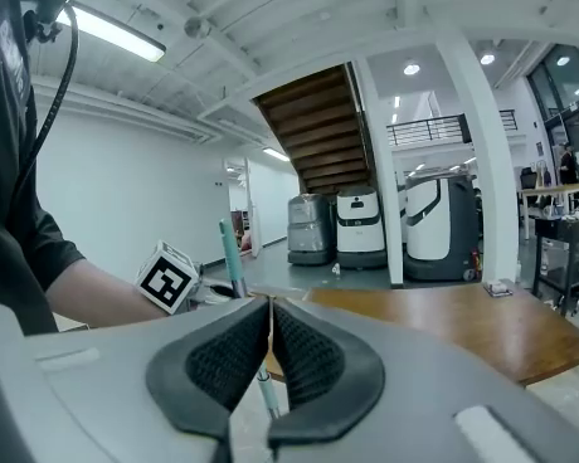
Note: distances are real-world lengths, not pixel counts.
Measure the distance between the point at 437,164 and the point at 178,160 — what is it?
350.45 inches

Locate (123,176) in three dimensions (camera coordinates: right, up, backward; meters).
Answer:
(-2.093, 0.635, -1.833)

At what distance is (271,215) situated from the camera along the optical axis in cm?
485.1

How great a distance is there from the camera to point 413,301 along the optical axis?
73.5cm

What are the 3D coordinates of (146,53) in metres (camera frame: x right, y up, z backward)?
(-1.102, 1.357, -0.843)

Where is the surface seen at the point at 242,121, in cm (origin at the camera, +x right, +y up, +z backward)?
(-79.0, 186.7, -283.0)

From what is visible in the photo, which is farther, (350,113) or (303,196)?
(303,196)

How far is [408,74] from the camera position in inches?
173.93

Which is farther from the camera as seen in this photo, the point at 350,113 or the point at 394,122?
the point at 394,122

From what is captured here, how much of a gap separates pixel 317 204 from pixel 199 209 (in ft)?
6.400

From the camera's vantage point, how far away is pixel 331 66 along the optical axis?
154.1 centimetres

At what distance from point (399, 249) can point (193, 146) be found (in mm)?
3289

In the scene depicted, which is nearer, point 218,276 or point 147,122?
point 147,122

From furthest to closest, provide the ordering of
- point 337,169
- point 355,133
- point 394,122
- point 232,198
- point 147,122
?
point 394,122 → point 232,198 → point 337,169 → point 355,133 → point 147,122

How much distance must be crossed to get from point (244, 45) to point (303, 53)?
0.621m

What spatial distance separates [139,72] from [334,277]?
3.343m

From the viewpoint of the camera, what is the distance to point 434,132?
222.92 inches

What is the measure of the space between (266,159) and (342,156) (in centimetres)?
227.0

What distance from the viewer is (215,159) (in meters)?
3.258

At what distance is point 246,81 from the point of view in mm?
1909

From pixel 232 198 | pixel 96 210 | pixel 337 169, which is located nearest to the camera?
pixel 96 210

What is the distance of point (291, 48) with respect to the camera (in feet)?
4.791

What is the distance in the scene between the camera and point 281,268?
2907 millimetres
